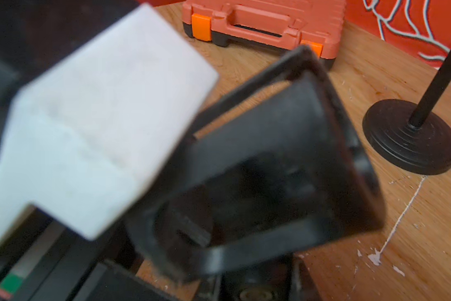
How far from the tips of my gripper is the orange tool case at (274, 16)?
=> About 42.5 centimetres from the orange tool case at (274, 16).
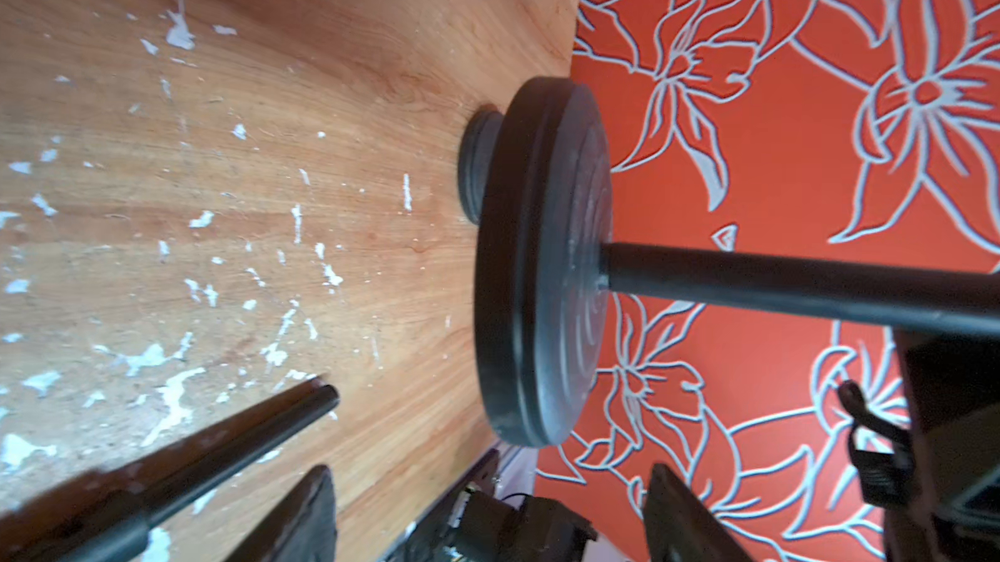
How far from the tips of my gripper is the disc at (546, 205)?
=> About 6.3 centimetres from the disc at (546, 205).
